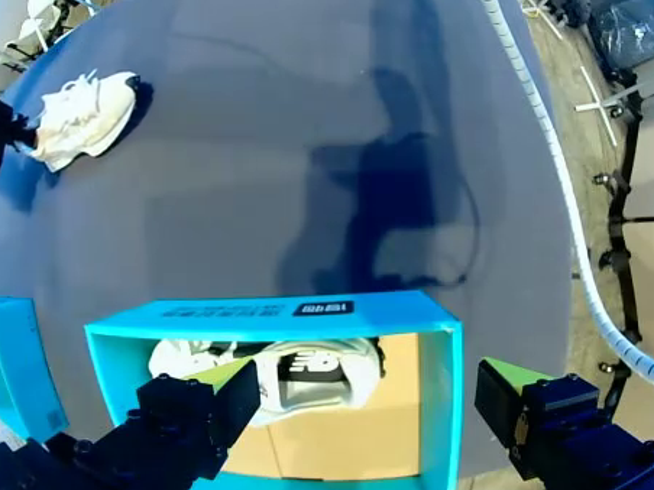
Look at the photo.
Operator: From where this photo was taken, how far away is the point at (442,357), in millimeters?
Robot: about 246 millimeters
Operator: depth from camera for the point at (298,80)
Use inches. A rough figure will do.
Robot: about 14 inches
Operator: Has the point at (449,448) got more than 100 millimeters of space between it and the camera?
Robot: yep
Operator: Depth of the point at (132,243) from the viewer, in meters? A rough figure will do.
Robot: about 0.39 meters
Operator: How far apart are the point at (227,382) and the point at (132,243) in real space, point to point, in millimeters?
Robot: about 400 millimeters
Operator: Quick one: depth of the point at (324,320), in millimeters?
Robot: about 254 millimeters
